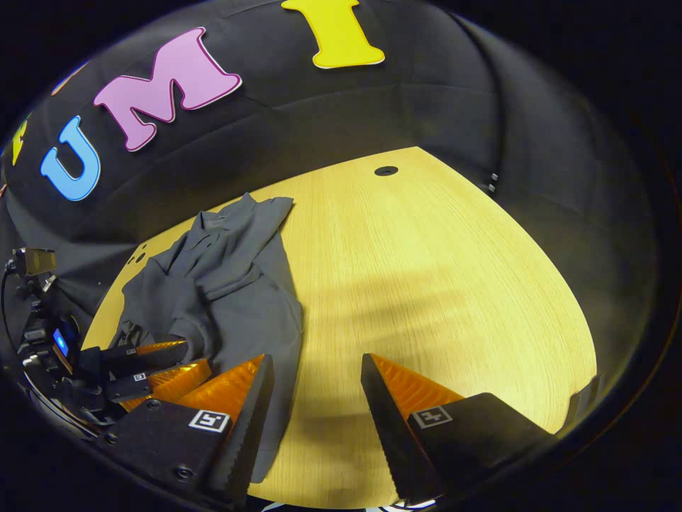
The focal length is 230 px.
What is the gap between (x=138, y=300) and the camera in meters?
0.305

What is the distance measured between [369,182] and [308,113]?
0.790ft

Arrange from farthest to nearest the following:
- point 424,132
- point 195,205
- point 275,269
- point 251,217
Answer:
1. point 195,205
2. point 424,132
3. point 251,217
4. point 275,269

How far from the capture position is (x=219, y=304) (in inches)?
12.24

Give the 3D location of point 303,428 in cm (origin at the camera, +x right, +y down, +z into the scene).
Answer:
(-2.7, 17.8, 14.9)

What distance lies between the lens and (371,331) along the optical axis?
0.219 m

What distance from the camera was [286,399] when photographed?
0.559 feet

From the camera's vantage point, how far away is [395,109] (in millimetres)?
453

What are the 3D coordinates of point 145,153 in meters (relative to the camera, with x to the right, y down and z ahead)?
(-0.502, -0.322, 0.373)

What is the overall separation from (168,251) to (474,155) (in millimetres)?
923

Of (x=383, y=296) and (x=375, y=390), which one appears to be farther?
(x=383, y=296)

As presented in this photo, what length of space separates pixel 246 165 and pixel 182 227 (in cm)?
32.8

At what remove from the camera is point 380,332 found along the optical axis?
214 millimetres

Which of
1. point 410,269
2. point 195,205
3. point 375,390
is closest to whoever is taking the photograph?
point 375,390

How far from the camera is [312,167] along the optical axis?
0.586 metres

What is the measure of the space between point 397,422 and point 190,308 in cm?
28.1

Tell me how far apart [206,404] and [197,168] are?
24.81 inches

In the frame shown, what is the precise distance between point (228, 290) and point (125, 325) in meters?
0.276

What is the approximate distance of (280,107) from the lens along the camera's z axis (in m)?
0.401

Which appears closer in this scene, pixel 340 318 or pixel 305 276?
pixel 340 318

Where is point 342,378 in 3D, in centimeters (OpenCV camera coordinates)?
(0.5, 12.9, 18.5)

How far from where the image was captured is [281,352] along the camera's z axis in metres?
0.211

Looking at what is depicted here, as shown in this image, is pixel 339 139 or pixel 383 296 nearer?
pixel 383 296
